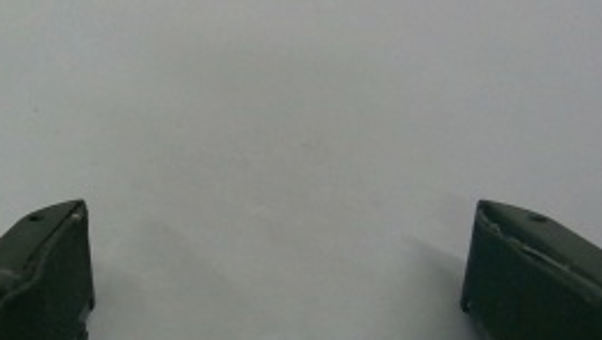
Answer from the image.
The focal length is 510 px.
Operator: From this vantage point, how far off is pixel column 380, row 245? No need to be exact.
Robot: About 126 mm
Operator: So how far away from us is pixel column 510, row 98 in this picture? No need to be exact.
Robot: About 149 mm
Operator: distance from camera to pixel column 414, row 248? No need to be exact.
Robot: About 126 mm
